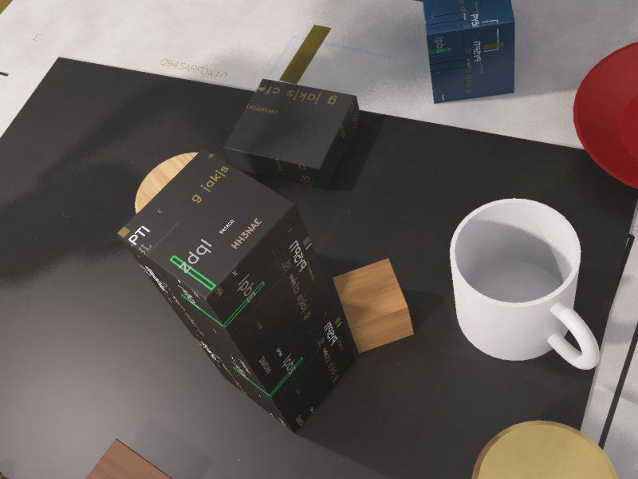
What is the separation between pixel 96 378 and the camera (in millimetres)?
601

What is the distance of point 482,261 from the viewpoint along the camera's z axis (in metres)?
0.573

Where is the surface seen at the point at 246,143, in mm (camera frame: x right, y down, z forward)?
(-60, -79, 660)

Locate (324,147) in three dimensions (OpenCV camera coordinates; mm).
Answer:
(5, -74, 641)

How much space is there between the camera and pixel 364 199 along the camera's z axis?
2.104 feet

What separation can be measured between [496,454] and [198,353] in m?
0.233

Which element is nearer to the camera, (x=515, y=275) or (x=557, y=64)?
(x=515, y=275)

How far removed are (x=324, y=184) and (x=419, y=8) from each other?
0.219 metres

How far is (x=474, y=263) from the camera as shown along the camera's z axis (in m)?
0.568

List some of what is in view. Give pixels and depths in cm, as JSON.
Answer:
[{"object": "box", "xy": [244, 284], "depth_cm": 40.6}]

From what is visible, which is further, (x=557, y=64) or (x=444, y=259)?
(x=557, y=64)

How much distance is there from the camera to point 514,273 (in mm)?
575

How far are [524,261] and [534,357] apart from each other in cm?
7.4

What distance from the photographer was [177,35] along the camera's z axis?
79.7cm

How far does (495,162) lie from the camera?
636 mm

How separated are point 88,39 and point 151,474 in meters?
0.483

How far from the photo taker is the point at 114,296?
639 mm

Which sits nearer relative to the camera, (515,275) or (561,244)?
(561,244)
